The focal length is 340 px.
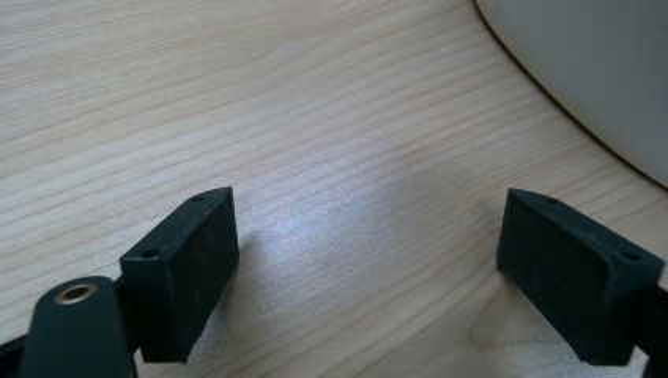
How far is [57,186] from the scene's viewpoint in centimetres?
11.3

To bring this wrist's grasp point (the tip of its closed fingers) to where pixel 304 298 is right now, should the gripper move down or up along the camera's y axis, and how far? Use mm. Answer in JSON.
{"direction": "down", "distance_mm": 23}

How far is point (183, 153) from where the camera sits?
120 millimetres

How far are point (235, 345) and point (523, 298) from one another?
0.266 feet

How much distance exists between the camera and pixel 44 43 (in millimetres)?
146

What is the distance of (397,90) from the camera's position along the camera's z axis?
0.13m

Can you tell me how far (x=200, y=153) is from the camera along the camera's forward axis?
12.0 cm

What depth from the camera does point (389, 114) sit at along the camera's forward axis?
128 mm

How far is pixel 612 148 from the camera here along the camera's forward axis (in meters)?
0.12

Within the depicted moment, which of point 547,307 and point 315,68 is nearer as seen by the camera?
point 547,307

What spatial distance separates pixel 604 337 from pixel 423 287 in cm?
4.3

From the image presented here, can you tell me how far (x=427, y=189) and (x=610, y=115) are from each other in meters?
0.07

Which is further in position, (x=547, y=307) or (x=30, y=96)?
(x=30, y=96)

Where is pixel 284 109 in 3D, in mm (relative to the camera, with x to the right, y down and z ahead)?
(-19, -30, 129)

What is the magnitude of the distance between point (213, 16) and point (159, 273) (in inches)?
5.35

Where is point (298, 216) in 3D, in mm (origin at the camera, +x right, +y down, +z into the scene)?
(-11, 9, 108)

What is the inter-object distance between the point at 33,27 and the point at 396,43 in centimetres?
16.0

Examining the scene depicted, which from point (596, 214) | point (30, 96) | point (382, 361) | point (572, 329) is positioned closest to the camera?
point (572, 329)

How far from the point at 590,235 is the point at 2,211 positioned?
161mm

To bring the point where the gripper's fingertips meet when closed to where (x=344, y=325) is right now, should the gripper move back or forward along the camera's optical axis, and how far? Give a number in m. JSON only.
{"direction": "back", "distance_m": 0.020}

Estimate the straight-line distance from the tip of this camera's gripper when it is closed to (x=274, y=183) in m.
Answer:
0.03

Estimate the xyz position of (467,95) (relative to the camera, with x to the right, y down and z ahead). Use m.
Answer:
(0.052, -0.037, 0.133)

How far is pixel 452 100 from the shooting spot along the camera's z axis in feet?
0.43

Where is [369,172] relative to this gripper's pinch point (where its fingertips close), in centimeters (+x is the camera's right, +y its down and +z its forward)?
(0.2, -1.3, 0.3)

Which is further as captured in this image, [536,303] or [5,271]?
[5,271]

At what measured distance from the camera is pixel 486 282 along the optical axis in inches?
3.89

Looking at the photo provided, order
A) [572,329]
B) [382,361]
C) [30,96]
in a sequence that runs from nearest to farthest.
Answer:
1. [572,329]
2. [382,361]
3. [30,96]
